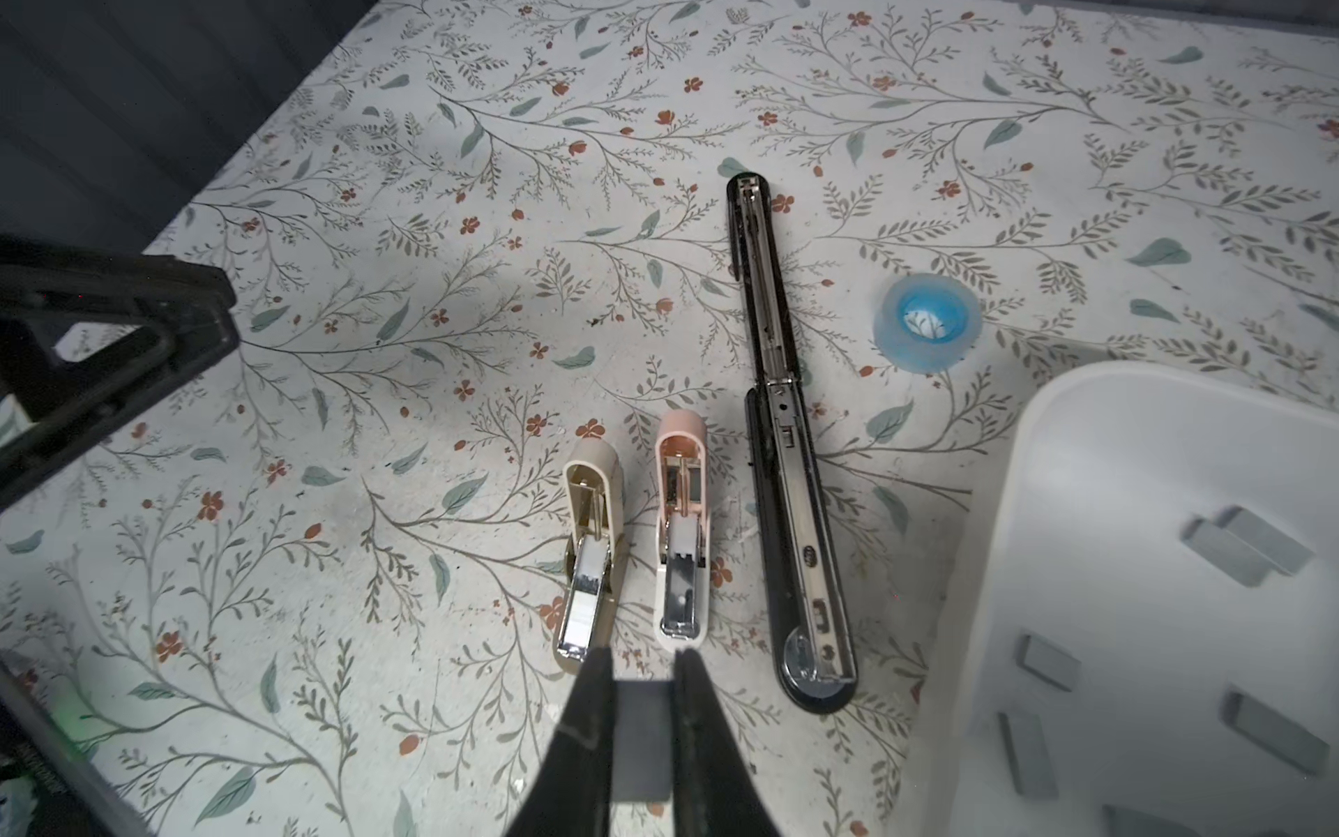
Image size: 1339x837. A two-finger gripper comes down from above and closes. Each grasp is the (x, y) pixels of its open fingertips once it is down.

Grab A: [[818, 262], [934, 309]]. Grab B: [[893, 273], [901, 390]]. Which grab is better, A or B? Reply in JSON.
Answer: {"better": "B", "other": "finger_hits_object"}

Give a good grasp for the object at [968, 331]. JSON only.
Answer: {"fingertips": [[863, 299], [983, 363]]}

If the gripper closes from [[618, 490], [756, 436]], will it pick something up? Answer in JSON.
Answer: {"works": false, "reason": "blocked"}

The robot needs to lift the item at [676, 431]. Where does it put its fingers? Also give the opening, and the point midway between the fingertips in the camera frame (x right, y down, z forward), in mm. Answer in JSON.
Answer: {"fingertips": [[647, 487], [722, 492]], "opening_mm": 35, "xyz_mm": [18, 36, 221]}

